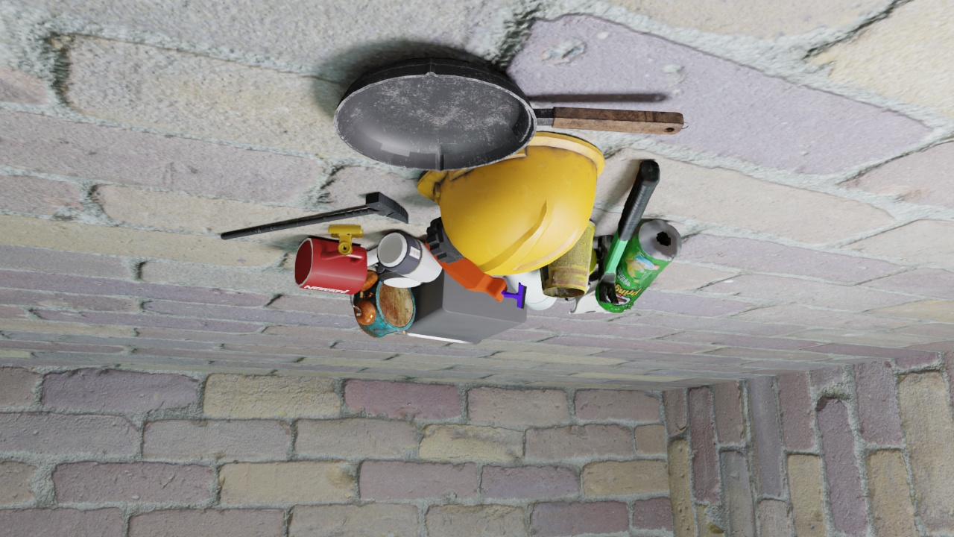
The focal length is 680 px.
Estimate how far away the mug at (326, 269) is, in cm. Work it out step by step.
Edge pixels: (294, 267), (367, 267)
Real size across the line of sight ≈ 12.0 cm
Size in pixels = 367 − 294 = 73 px
Depth = focal length × real size / size in pixels = 680 × 12.0 / 73 = 111.8 cm
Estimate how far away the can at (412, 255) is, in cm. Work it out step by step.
Edge pixels: (378, 267), (441, 267)
Real size across the line of sight ≈ 10.5 cm
Size in pixels = 441 − 378 = 63 px
Depth = focal length × real size / size in pixels = 680 × 10.5 / 63 = 113.3 cm
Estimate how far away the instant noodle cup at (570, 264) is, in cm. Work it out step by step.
Edge pixels: (541, 282), (595, 230)
Real size across the line of sight ≈ 11.6 cm
Size in pixels = √((595 − 541)² + (282 − 230)²) = 75 px
Depth = focal length × real size / size in pixels = 680 × 11.6 / 75 = 105.2 cm
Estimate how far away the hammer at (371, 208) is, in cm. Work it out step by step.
Edge pixels: (220, 234), (408, 216)
Real size across the line of sight ≈ 28.6 cm
Size in pixels = √((408 − 220)² + (234 − 216)²) = 189 px
Depth = focal length × real size / size in pixels = 680 × 28.6 / 189 = 102.9 cm
